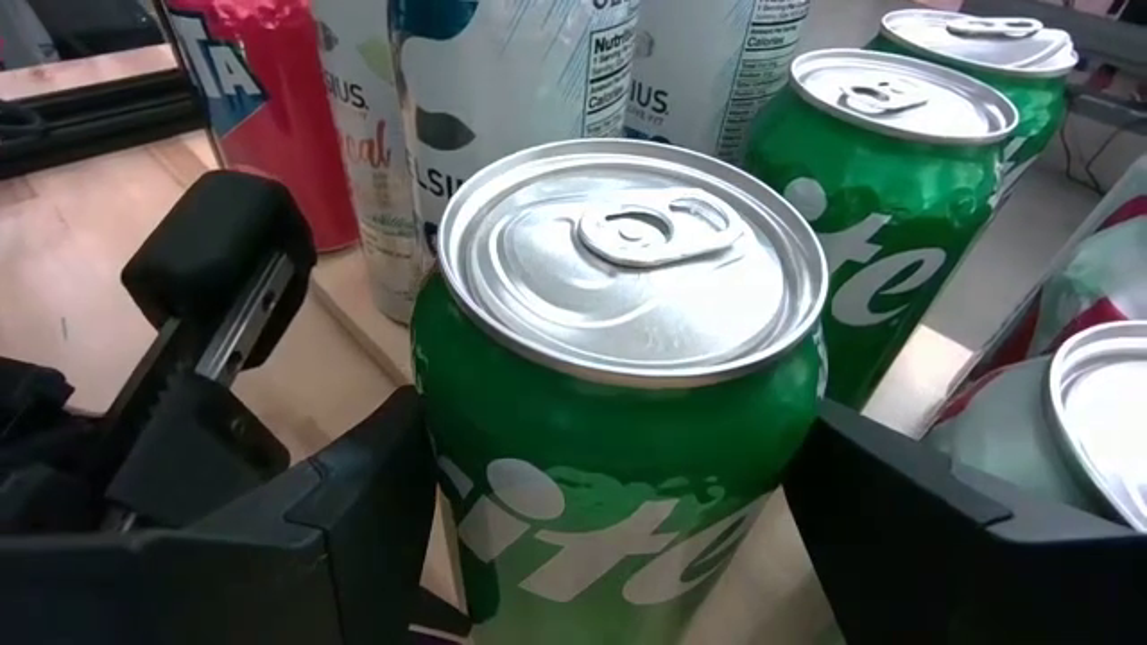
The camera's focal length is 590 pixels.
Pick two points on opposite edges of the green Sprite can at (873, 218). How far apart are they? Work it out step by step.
Actual size ≈ 5.9 cm
Edges: (752, 139), (951, 269)
Size in the image = √((951 − 752)² + (269 − 139)²) = 238 px
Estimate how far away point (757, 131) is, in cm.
15.4
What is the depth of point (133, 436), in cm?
12.9
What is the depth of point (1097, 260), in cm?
11.8
